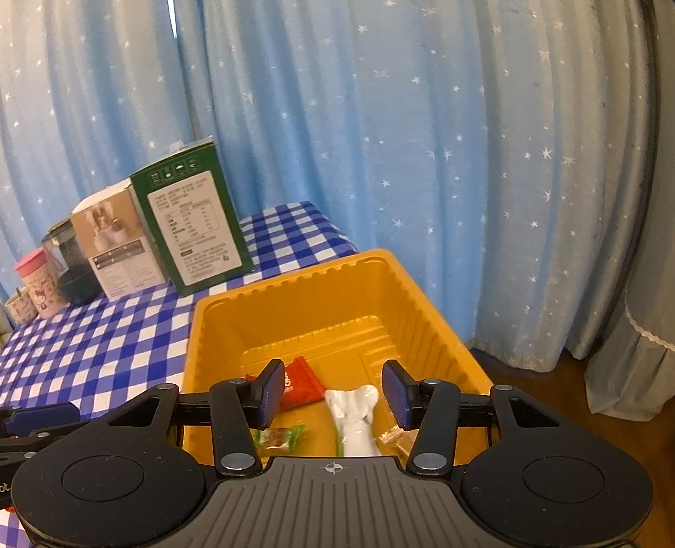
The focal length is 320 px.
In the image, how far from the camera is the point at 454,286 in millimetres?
960

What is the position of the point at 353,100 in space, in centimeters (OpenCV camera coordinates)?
(3.6, -38.1, 64.8)

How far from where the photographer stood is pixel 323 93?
0.633 meters

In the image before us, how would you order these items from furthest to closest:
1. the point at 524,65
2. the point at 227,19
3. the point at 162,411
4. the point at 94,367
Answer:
the point at 524,65
the point at 227,19
the point at 94,367
the point at 162,411

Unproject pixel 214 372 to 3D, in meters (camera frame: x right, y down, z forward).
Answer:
(-0.109, 0.087, 0.268)

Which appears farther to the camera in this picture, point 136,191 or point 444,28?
point 444,28

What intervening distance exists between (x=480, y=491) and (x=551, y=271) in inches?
38.86

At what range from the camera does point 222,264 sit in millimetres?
459

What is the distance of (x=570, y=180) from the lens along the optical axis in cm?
67.8

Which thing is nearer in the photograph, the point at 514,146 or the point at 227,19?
the point at 227,19

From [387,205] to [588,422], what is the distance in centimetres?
101.8

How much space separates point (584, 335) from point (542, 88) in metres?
0.870

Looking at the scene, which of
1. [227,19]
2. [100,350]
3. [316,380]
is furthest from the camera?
[227,19]

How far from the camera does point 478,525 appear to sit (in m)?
0.038

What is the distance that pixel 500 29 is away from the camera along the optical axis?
1.691 feet

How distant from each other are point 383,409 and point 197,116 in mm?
687

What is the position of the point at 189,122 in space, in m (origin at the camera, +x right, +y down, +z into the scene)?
(-0.320, -0.335, 0.611)

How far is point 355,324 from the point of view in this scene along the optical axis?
0.349 m

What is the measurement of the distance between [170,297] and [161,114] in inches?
15.46

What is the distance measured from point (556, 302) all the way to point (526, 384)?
34.9 cm

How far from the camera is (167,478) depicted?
0.046 meters

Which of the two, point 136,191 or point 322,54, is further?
point 322,54

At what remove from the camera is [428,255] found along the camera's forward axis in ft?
2.797
